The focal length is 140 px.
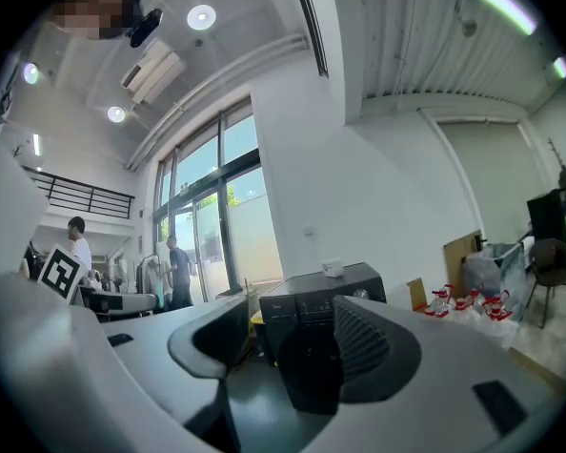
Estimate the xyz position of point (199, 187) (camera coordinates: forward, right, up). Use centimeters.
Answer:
(257.1, -163.7, 77.0)

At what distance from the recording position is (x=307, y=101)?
1.69 meters

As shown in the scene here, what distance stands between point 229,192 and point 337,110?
209.9 cm

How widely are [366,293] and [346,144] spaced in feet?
5.24

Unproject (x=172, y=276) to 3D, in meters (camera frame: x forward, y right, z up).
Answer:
(2.574, -2.370, -1.042)

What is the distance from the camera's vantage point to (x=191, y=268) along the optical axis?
250.3 cm

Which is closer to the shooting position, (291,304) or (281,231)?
(291,304)

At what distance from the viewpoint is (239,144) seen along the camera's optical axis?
8.312ft

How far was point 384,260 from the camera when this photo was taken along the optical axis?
1179mm

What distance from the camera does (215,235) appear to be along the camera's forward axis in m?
2.37

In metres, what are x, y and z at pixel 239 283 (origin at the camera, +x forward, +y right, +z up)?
(2.092, -0.679, -0.883)

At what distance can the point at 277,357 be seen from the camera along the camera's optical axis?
0.62 meters

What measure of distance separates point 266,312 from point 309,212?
109.4 cm

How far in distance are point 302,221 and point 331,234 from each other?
32.8 cm

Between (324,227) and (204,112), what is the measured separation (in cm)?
403.0

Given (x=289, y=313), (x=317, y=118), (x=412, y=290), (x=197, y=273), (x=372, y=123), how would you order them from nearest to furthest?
1. (x=289, y=313)
2. (x=412, y=290)
3. (x=372, y=123)
4. (x=317, y=118)
5. (x=197, y=273)

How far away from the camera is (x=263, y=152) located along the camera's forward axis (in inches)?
71.79

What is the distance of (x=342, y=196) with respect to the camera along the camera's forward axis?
4.589 ft

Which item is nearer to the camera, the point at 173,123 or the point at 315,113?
the point at 315,113

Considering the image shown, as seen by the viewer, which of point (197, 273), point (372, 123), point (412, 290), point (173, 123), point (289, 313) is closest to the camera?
point (289, 313)

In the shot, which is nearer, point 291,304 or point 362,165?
point 291,304

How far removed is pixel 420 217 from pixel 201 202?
340.0 centimetres

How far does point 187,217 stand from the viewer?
274.5cm
